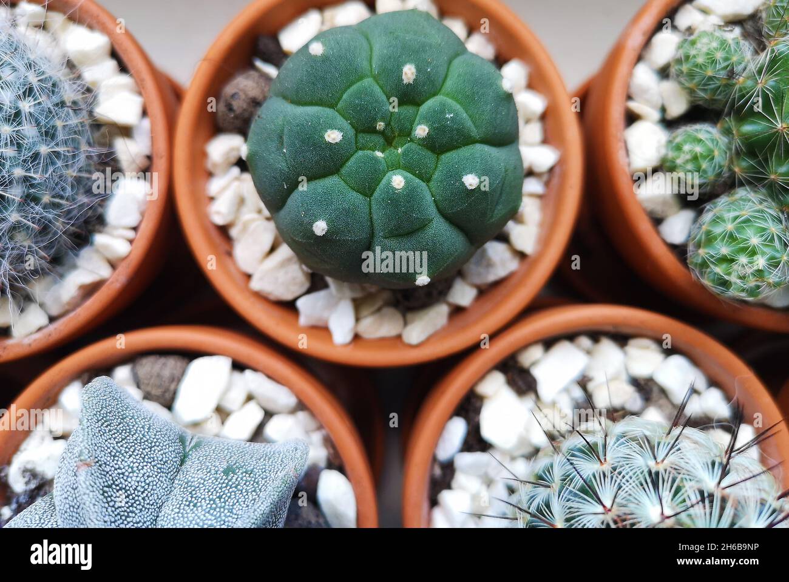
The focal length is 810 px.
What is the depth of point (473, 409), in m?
0.124
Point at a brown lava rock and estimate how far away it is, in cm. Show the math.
Position in the image: (241, 101)
Edges: (223, 131), (260, 71)
Span in pixels = sqrt((260 - 223)**2 + (131 - 71)**2) = 70 px
Physical span ~ 1.1 cm
Distance = focal length * physical span / span in pixels = 810 * 1.1 / 70 = 12.7 cm
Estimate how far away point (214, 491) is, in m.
0.100
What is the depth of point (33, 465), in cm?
11.7
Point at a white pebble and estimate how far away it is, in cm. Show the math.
Position in the image: (201, 389)
Edges: (180, 423), (221, 355)
Span in pixels = sqrt((221 - 180)**2 + (423 - 355)**2) = 79 px
Physical span ~ 1.2 cm
Distance = focal length * physical span / span in pixels = 810 * 1.2 / 79 = 12.3 cm
